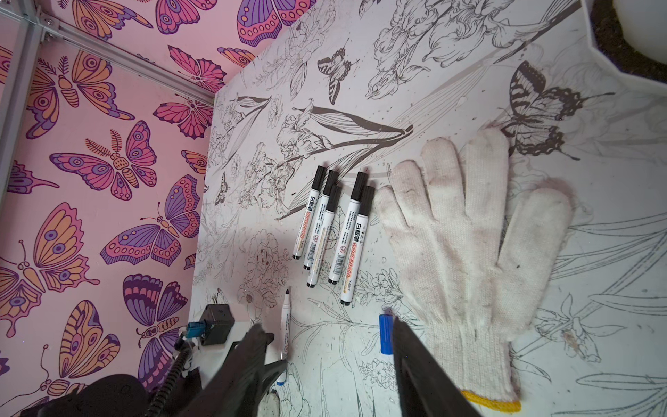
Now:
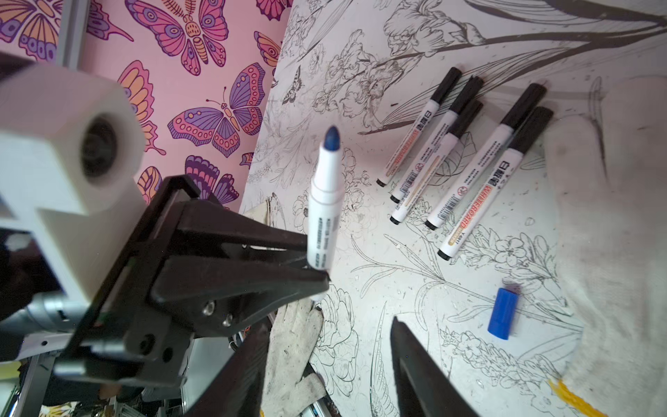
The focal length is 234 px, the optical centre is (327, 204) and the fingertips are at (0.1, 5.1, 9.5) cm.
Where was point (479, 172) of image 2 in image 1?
[349, 234]
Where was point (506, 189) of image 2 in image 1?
[367, 241]
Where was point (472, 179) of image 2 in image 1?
[346, 239]
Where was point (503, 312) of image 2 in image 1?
[384, 333]
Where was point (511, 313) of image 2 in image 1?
[389, 332]
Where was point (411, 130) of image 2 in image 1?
[305, 212]
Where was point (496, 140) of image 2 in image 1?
[351, 210]
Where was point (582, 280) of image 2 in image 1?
[411, 292]
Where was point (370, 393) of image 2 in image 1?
out of view
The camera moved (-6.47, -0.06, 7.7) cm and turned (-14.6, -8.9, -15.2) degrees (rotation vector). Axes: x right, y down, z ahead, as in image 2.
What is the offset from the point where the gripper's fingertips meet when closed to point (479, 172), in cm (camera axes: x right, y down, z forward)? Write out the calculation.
Match in image 1: (349, 234)
Lens distortion: small
With the camera's turn undone = (349, 234) rotated by (14.6, 8.9, 15.2) degrees = (385, 184)
Disparity in x = 385 - 479 = -94 px
Pixels from centre = 385 - 327 = 58 px
Depth = (focal length × move right - pixels from centre × move ahead) / disparity = (234 × (-6.47) - 58 × 7.7) / (-94) = (-1513.98 - 446.6) / (-94) = -1960.58 / (-94) = 20.9 cm
Right of the camera ≈ 13.6 cm
Down from the camera ≈ -2.6 cm
Offset = (right, down, depth) - fingertips = (13.6, -2.6, 20.9) - (0.1, 5.1, 9.5) = (13.5, -7.7, 11.4) cm
Would the fingertips close on that exact spot? no
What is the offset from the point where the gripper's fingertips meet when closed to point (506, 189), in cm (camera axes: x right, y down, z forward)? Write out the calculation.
Match in image 1: (367, 241)
Lens distortion: small
With the camera's turn undone = (367, 241) rotated by (14.6, 8.9, 15.2) degrees = (401, 196)
Disparity in x = 401 - 506 = -105 px
Pixels from centre = 401 - 327 = 74 px
Depth = (focal length × move right - pixels from centre × move ahead) / disparity = (234 × (-6.47) - 74 × 7.7) / (-105) = (-1513.98 - 569.8) / (-105) = -2083.78 / (-105) = 19.8 cm
Right of the camera ≈ 15.1 cm
Down from the camera ≈ -1.1 cm
Offset = (right, down, depth) - fingertips = (15.1, -1.1, 19.8) - (0.1, 5.1, 9.5) = (15.0, -6.2, 10.3) cm
Would the fingertips close on that exact spot? no
